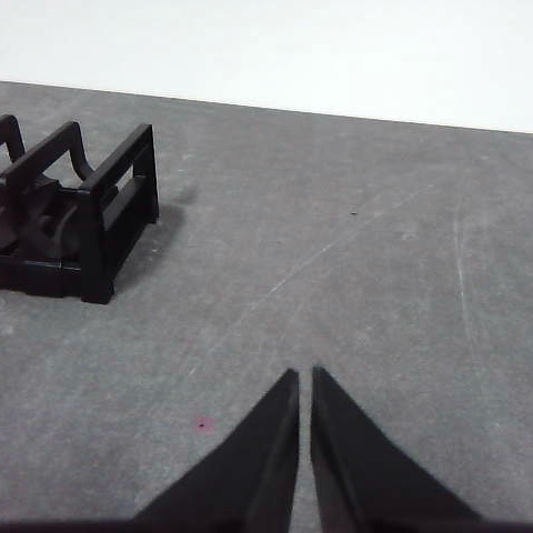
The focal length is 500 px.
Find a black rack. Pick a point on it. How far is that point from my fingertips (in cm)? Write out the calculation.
Where the fingertips would meet: at (307, 385), depth: about 12.3 cm
Black rack: at (29, 233), depth: about 30.6 cm
Ahead = object depth - fingertip depth = 30.6 - 12.3 = 18.3 cm
Right of the fingertips: about -16.7 cm
Down from the fingertips: about -4.9 cm
Straight-line distance = sqrt(ahead^2 + right^2 + down^2) = sqrt(18.3^2 + (-16.7)^2 + (-4.9)^2) = 25.3 cm
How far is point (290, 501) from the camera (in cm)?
10.6
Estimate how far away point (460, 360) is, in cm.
30.6
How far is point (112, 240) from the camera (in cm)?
32.5
